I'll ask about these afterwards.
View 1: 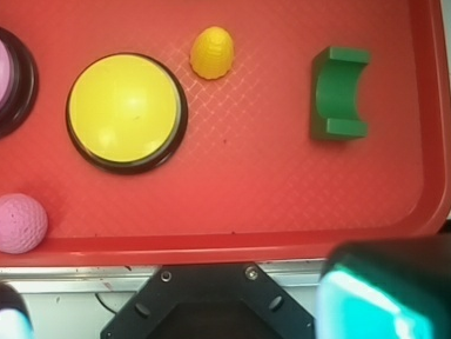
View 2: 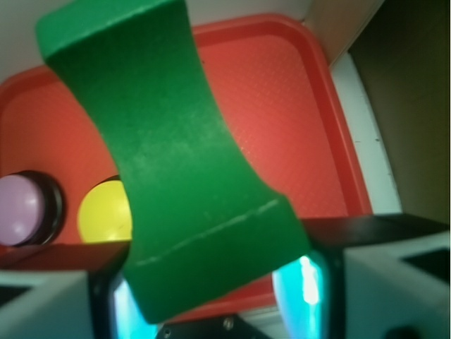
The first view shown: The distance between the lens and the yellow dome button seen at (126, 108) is 25.3 centimeters.
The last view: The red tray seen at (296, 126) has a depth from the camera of 25.3 centimeters.
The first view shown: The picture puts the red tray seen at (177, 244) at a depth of 28.3 centimeters.
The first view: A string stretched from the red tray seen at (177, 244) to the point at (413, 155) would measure 19.8 centimeters.
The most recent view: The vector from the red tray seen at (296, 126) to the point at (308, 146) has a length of 2.5 centimeters.
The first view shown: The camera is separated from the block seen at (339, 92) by 29.7 centimeters.
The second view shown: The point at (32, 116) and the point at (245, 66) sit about 26.2 centimeters from each other.
